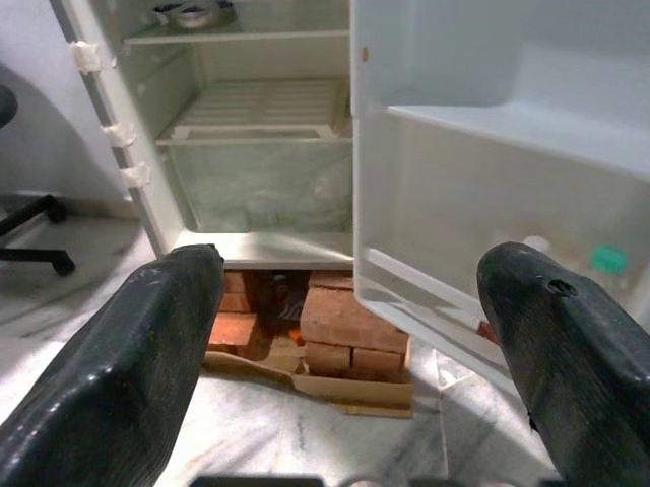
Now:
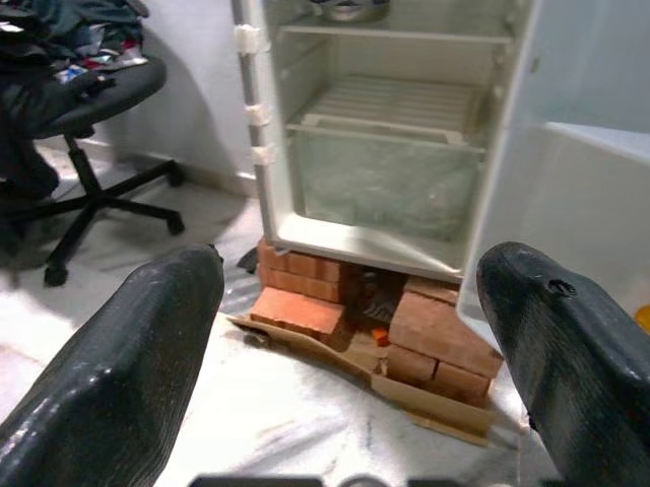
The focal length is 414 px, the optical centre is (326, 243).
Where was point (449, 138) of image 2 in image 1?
[319, 132]
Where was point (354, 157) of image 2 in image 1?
[234, 164]
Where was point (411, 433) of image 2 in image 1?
[341, 423]
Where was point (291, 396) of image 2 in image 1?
[217, 417]
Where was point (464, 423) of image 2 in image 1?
[388, 401]
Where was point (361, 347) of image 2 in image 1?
[281, 351]
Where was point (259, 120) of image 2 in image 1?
[121, 140]
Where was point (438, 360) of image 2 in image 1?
[351, 347]
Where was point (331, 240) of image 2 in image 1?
[228, 251]
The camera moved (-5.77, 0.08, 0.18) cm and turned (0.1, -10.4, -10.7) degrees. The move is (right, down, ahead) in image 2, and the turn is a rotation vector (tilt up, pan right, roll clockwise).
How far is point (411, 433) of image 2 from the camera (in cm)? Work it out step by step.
Same point in image 1: (341, 423)
Lens distortion: small
Corrected for the turn = (341, 423) rotated by (-0.1, 10.4, 10.7) degrees = (382, 433)
Disparity in x = 382 − 411 = -29 px
Pixels from centre = 382 − 326 = 56 px
Depth = (focal length × move right − pixels from centre × move ahead) / disparity = (414 × (-5.77) − 56 × 0.18) / (-29) = (-2388.78 − 10.08) / (-29) = -2398.86 / (-29) = 82.7 cm
